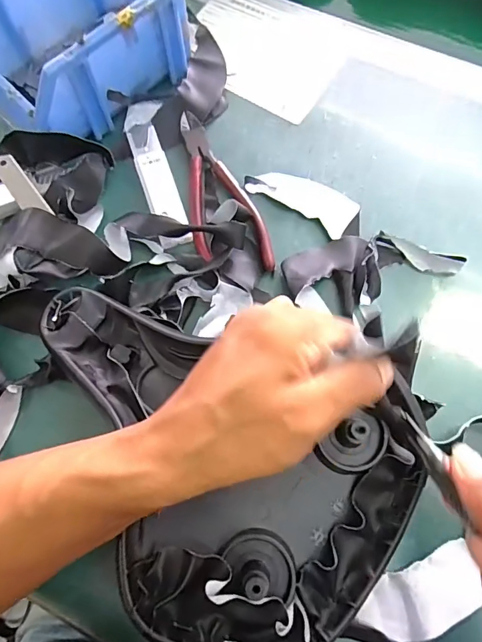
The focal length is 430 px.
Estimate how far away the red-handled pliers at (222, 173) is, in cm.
34.8
